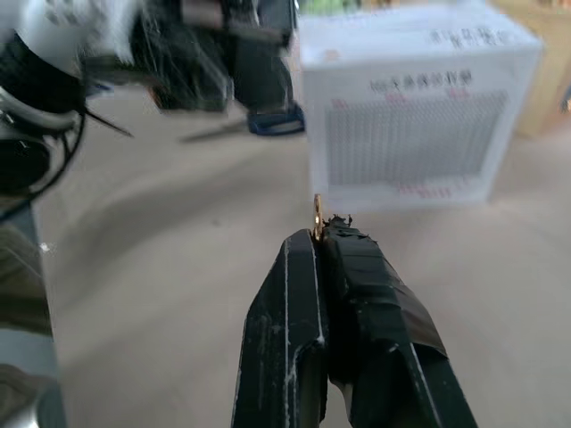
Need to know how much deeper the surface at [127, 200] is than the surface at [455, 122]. approximately 112 millimeters
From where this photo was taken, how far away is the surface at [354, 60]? approximately 243 millimeters
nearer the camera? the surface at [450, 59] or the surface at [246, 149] the surface at [450, 59]
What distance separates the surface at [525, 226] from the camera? approximately 302 millimeters
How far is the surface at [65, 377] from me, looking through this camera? approximately 252 millimeters
